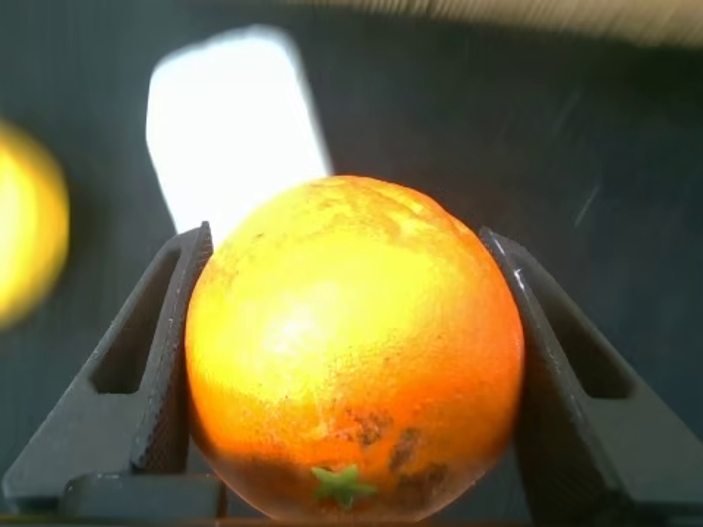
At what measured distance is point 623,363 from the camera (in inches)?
3.79

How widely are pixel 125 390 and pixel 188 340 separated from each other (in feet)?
0.051

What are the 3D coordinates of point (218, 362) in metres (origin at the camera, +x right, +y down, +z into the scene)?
(-0.025, 0.018, 0.086)

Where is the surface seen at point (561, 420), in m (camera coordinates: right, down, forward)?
(0.037, 0.028, 0.087)

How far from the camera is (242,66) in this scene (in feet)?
0.565

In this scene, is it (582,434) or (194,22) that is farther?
(194,22)

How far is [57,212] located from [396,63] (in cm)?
14.9

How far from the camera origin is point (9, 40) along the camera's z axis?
18.6 centimetres

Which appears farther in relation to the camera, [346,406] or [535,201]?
[535,201]

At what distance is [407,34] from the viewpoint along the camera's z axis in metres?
0.191

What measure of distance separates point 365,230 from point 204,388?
4.3 cm

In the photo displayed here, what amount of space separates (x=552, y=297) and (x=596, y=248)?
0.115 metres

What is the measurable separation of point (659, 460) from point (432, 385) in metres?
0.035

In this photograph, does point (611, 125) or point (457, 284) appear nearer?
point (457, 284)

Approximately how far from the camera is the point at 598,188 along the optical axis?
0.670 feet

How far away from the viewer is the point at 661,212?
0.679 ft

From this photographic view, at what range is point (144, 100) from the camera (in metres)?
0.193

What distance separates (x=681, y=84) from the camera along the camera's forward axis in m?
0.198

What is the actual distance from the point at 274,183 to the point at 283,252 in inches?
3.75

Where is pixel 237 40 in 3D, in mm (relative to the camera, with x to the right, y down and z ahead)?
(-46, -90, 189)

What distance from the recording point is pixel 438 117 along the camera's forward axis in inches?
7.77
